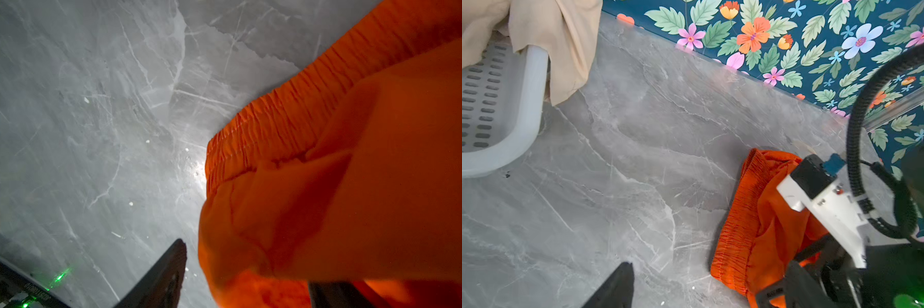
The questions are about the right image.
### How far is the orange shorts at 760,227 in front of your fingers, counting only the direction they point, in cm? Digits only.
16.4

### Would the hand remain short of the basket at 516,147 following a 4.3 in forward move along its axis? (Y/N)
N

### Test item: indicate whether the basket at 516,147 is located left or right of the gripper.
left

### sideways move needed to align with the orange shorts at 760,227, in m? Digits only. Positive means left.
-0.071

